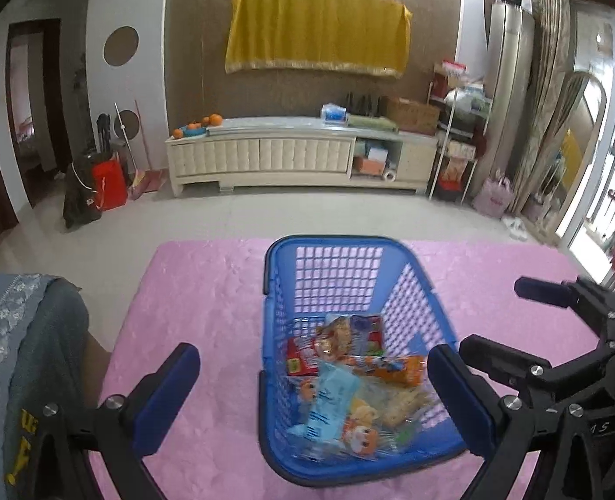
Give me the depth of the pink cloth at pixel (x=203, y=287).
0.374 m.
What's the camera's distance to the spot at (x=540, y=255)?
0.516 m.
Which one is farther, camera-wise: the spot at (x=332, y=388) or the spot at (x=476, y=122)?
The spot at (x=476, y=122).
How much further from the lens than the spot at (x=379, y=383) is the spot at (x=165, y=152)?
1.281 m.
How distant is the spot at (x=379, y=383) from the pink cloth at pixel (x=203, y=287)?
0.278 m.
camera to the spot at (x=307, y=148) distance pls
1.338 m.
